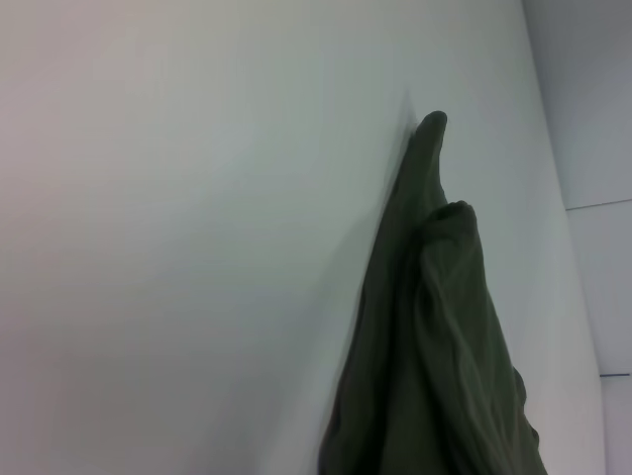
Question: How far is the point at column 243, row 204 from the point at column 134, row 407? Measure in centimetres. Number only.
Answer: 6.1

Question: Figure out whether the point at column 243, row 204 or the point at column 134, row 407 is nearer the camera.
Answer: point at column 134, row 407

Question: Which object has the greater depth, the point at column 506, row 131 or the point at column 49, row 260?
Answer: point at column 506, row 131

Question: Relative to the camera, is the point at column 127, row 57 nearer than the point at column 66, row 463?
Answer: No

Question: Distance between the point at column 66, row 463 and the point at column 592, row 370 please
Measure in centimetres. Number only.
Answer: 105.6

